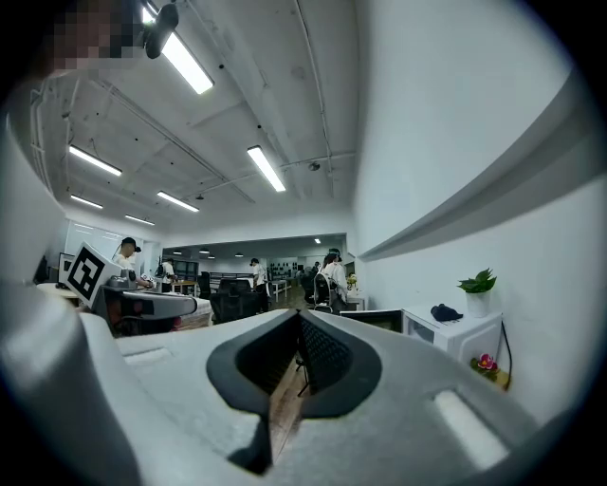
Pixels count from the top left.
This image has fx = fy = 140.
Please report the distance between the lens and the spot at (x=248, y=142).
The distance between the camera and the spot at (x=248, y=142) comes out to 2.21 metres.

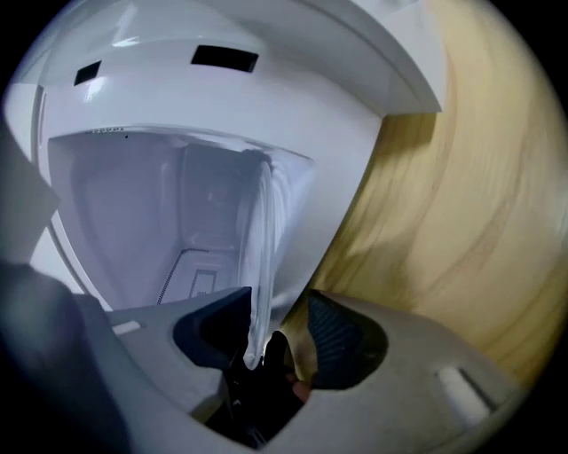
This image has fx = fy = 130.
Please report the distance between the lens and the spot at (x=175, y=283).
The distance between the camera and the spot at (x=175, y=283) comes out to 0.24 metres.

